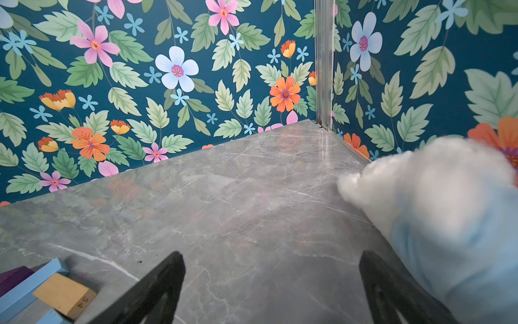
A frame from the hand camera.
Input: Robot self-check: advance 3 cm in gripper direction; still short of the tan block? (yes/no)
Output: Yes
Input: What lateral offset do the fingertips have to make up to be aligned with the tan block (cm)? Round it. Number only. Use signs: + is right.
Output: -24
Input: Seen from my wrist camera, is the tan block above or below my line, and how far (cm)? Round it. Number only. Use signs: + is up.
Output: -14
